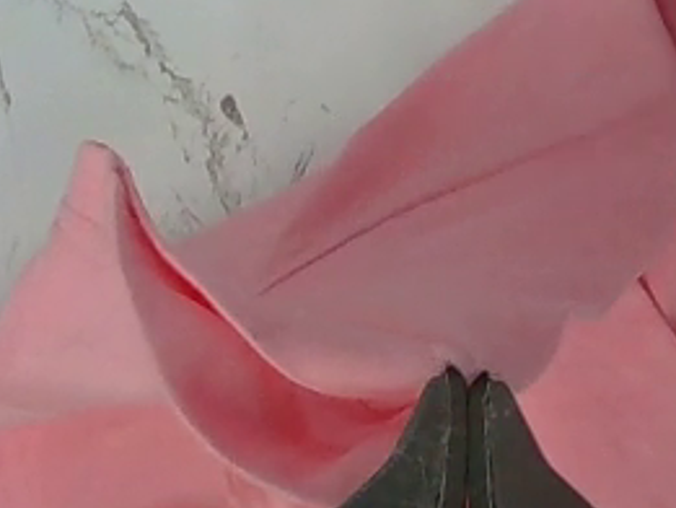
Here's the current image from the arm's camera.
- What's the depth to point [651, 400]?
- approximately 11.6 inches
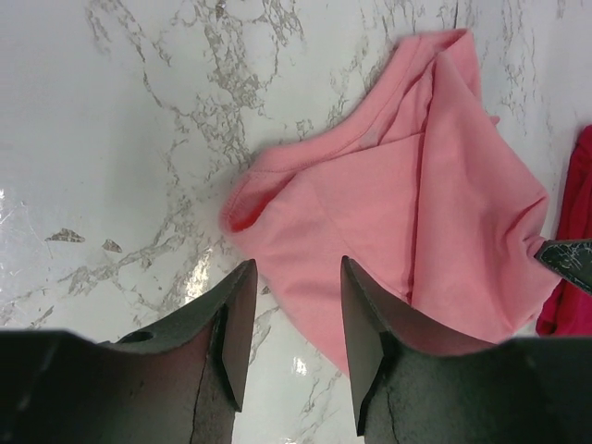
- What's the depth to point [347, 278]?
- approximately 4.9 inches
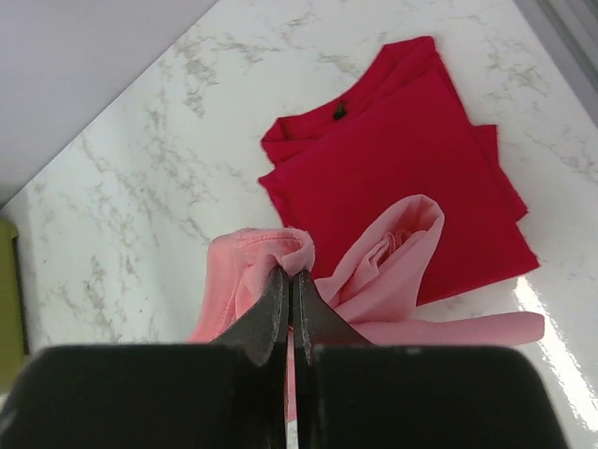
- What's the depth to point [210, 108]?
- approximately 19.8 inches
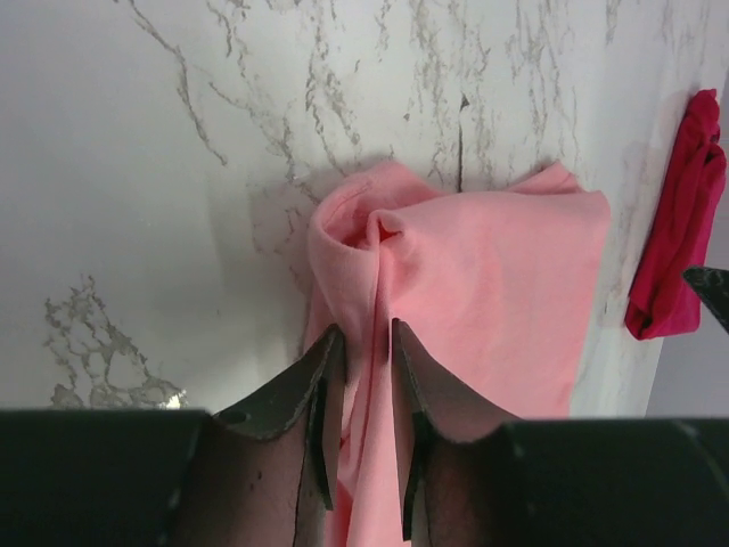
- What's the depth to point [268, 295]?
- approximately 5.7 inches
